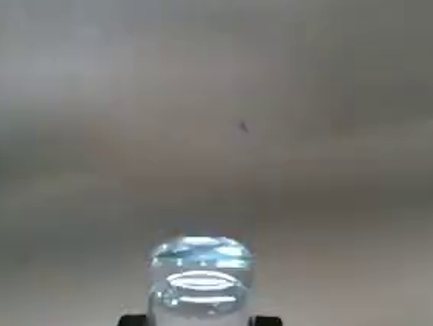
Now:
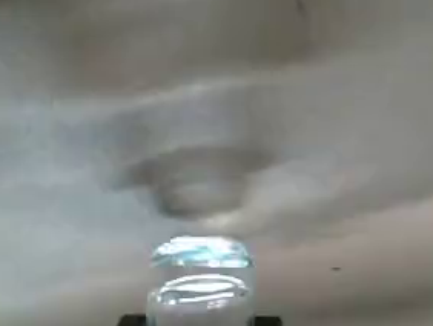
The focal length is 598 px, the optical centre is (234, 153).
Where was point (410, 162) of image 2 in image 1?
out of view
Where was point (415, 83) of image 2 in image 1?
out of view
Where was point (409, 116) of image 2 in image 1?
out of view
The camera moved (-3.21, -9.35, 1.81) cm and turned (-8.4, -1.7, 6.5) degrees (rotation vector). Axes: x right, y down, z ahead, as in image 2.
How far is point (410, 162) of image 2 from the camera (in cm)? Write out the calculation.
In image 1: out of view, so can't triangulate
Depth ≈ 15.2 cm
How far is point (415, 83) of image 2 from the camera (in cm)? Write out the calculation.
In image 1: out of view, so can't triangulate
Depth ≈ 12.2 cm
